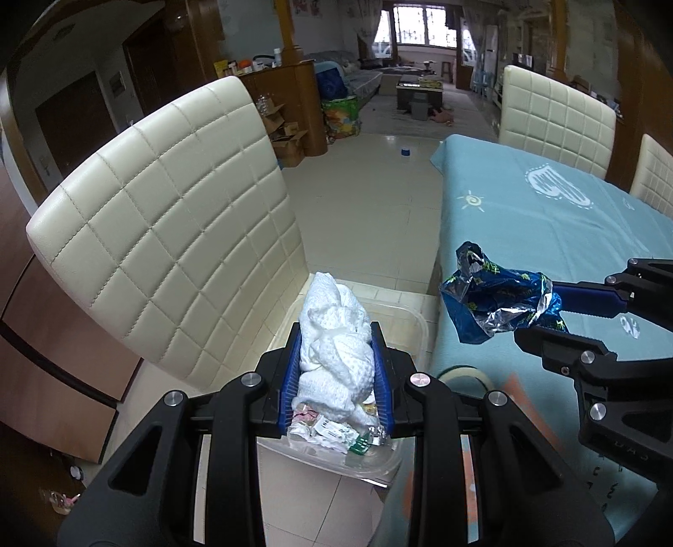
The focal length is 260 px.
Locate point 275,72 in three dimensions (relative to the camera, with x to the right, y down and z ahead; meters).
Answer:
(-0.477, -1.568, 1.574)

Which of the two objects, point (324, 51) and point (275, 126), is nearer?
point (275, 126)

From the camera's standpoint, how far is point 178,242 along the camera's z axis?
0.972 ft

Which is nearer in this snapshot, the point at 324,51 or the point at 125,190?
the point at 125,190

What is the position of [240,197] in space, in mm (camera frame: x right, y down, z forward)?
(-152, -116, 381)

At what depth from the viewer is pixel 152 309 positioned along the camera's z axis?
0.862 ft

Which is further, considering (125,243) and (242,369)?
(242,369)

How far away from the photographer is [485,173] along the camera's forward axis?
1.215 ft

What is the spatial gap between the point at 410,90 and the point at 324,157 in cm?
159.1

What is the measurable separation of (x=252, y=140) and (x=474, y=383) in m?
0.434

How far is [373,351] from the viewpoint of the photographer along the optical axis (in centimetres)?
10.1

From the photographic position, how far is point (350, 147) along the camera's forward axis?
7.181 feet

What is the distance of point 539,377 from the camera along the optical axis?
163mm

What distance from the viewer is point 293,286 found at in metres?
0.605

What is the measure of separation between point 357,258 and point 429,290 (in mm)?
560

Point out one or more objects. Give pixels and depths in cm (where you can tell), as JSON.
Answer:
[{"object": "crumpled white tissue", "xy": [337, 337], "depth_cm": 10.1}, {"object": "clear plastic bin", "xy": [404, 333]}]

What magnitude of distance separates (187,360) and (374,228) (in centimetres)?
127.1

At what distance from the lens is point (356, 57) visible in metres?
4.141
